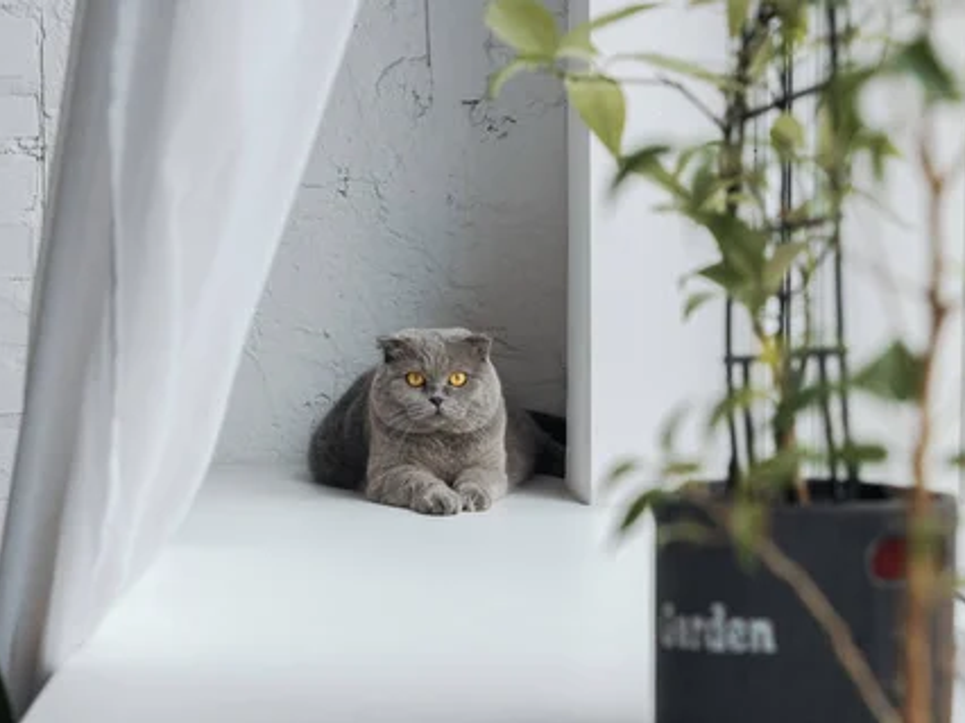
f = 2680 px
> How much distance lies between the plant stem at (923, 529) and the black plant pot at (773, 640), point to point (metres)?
0.36m.
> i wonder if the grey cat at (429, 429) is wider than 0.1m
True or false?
True.
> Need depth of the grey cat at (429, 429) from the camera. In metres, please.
2.66m.
